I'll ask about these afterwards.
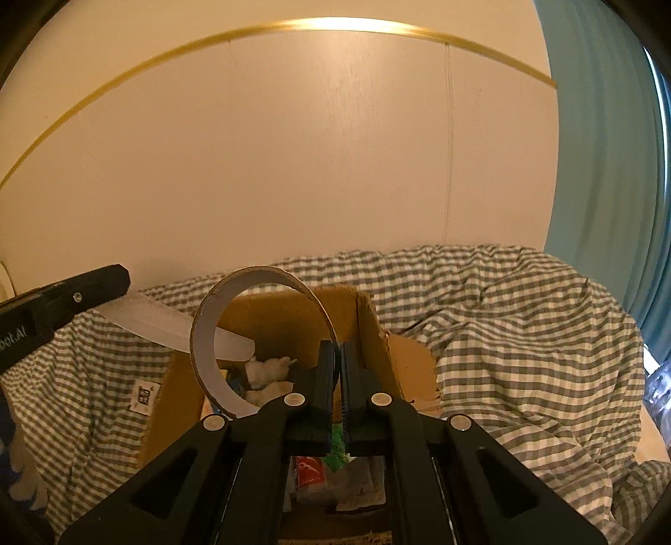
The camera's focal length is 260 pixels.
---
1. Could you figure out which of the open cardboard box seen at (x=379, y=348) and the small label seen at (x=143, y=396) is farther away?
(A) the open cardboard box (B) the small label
(B)
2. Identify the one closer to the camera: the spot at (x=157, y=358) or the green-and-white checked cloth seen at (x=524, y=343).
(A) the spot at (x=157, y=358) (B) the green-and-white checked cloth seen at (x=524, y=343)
(B)
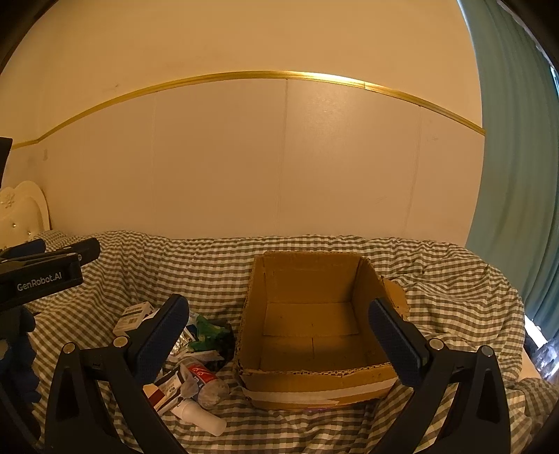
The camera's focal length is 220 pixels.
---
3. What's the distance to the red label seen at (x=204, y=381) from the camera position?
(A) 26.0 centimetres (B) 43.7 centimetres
(A)
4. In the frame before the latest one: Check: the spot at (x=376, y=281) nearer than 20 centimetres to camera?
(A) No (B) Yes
(A)
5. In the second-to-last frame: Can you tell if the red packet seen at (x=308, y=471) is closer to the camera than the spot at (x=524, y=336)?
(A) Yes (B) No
(A)
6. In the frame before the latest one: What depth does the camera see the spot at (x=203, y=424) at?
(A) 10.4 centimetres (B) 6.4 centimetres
(B)
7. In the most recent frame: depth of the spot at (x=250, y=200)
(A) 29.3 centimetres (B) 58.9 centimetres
(B)
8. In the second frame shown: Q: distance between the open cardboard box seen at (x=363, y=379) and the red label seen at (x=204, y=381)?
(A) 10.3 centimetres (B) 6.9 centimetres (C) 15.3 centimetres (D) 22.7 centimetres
(D)
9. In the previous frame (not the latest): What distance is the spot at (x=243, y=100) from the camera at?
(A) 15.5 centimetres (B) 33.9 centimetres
(B)
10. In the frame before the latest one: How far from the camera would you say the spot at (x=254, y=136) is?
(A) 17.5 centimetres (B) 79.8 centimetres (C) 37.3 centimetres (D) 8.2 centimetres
(C)
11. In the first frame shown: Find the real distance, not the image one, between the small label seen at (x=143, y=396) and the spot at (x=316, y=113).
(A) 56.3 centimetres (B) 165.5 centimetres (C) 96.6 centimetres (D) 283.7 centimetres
(A)
